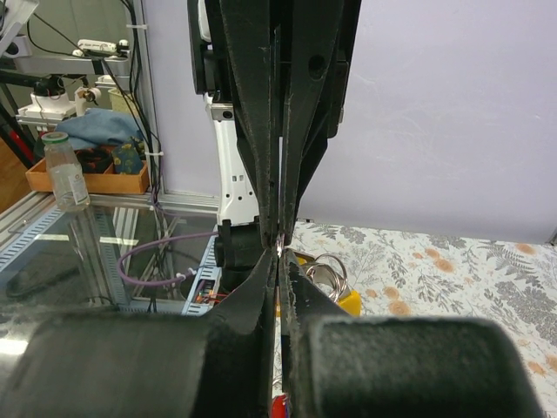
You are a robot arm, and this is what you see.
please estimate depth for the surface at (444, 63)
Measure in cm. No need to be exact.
66 centimetres
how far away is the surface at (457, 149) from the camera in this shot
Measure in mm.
754 millimetres
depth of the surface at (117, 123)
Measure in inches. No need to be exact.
37 inches
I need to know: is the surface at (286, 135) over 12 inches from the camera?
no
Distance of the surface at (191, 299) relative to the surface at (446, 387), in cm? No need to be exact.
59 centimetres
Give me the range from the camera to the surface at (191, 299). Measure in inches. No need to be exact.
23 inches
